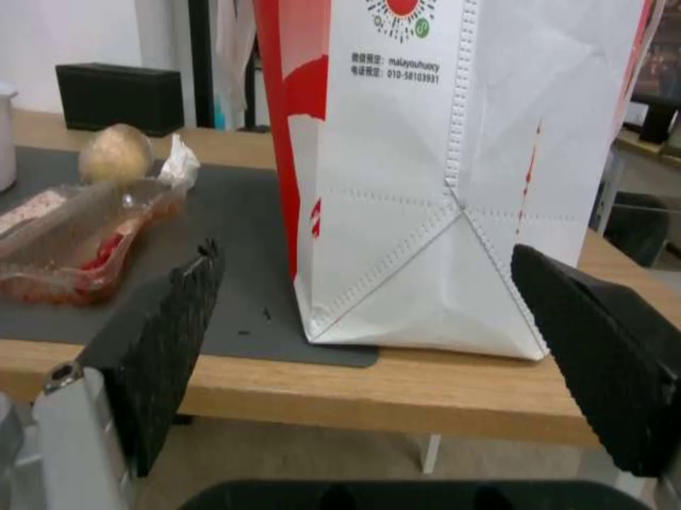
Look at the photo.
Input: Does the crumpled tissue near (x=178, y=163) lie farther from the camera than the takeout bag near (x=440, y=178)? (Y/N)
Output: Y
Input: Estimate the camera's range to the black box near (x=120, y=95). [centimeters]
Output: about 70.0 cm
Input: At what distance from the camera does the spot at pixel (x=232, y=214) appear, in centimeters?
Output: about 46.8 cm
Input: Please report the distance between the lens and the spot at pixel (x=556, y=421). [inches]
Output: about 10.3 in
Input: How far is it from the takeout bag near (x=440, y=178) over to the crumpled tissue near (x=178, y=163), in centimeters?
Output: about 39.7 cm
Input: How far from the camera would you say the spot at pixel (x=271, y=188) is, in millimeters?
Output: about 554 mm
